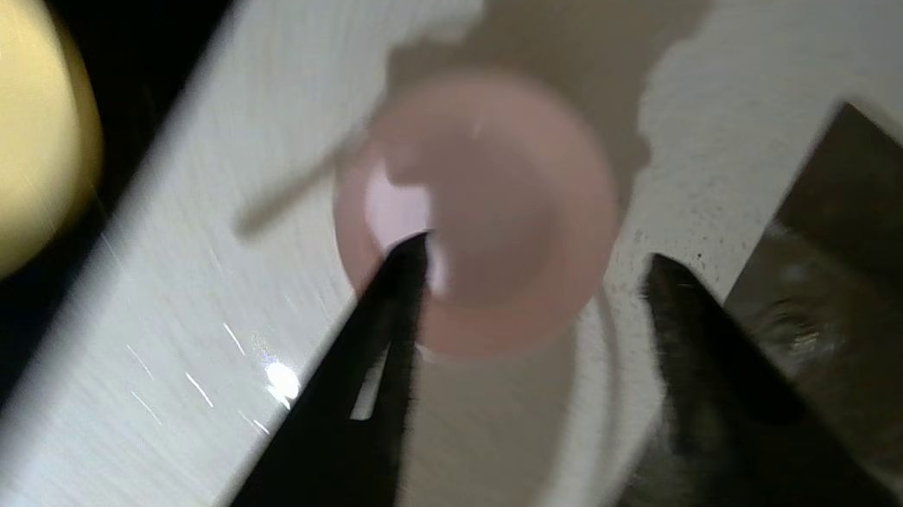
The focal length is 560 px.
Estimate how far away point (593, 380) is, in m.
0.314
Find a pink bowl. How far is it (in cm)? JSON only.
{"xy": [485, 215], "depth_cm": 28.5}
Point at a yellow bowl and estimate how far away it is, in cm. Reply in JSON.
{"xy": [0, 136], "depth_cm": 22.8}
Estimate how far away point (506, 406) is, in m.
0.305
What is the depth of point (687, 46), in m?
0.305
